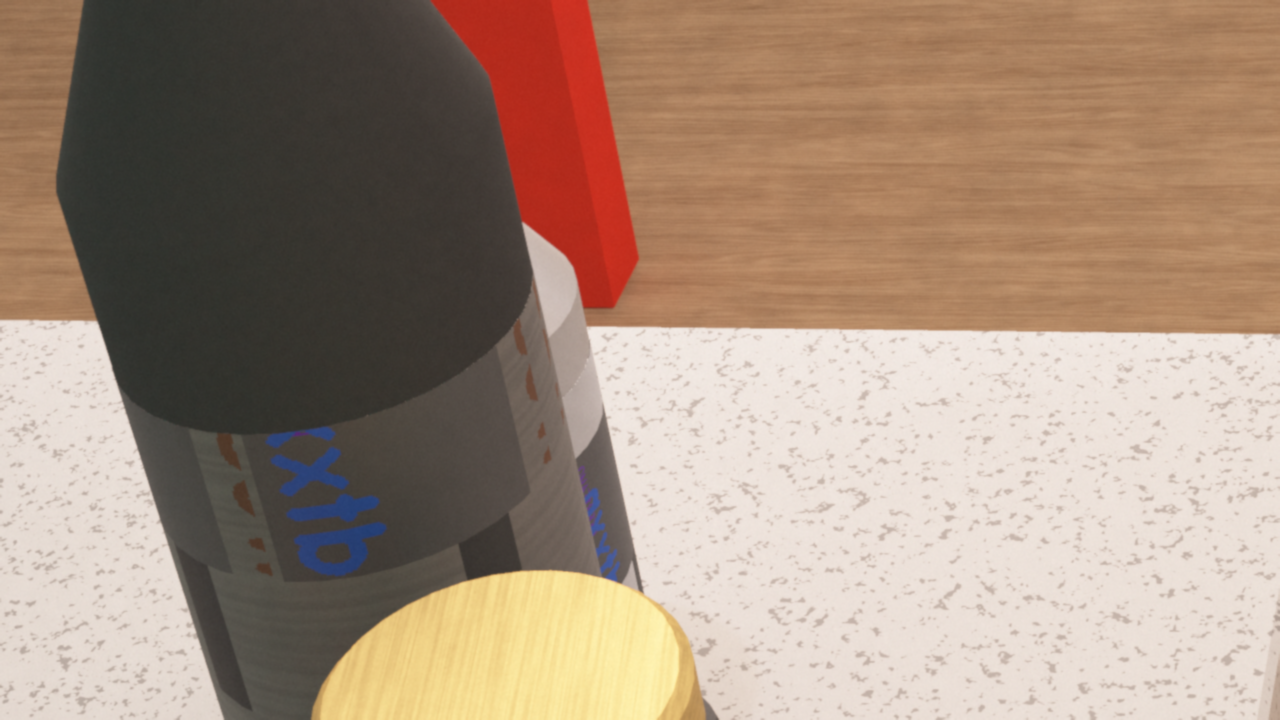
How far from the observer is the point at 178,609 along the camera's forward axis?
28.24 inches

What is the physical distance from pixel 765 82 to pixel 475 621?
2.300m

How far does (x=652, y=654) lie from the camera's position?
44.3cm

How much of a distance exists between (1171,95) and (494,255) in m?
2.150

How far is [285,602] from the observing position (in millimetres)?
516

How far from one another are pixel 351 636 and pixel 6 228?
7.548 feet

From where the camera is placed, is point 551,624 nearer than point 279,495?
Yes

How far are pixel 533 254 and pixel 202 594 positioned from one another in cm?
11.2

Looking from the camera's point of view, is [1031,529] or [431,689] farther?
[1031,529]

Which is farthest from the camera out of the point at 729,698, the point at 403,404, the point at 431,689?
the point at 729,698

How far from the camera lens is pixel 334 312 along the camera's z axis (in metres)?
0.483

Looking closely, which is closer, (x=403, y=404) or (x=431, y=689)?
(x=431, y=689)

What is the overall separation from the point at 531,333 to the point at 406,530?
4.1 cm

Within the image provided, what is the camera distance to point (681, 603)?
68.5cm

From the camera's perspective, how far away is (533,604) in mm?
459

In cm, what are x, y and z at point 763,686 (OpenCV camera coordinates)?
(2.7, 7.2, 65.5)

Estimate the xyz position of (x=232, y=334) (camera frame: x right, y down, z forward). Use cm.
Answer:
(-6.6, -0.4, 48.5)

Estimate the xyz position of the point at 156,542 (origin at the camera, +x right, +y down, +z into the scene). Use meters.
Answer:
(-0.121, 0.046, 0.743)

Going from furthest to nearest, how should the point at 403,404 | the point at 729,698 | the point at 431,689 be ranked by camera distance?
1. the point at 729,698
2. the point at 403,404
3. the point at 431,689

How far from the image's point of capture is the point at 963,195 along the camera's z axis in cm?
250.4

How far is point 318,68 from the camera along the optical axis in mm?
473

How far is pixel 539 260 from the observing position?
0.603 m

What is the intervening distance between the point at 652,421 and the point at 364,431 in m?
0.259
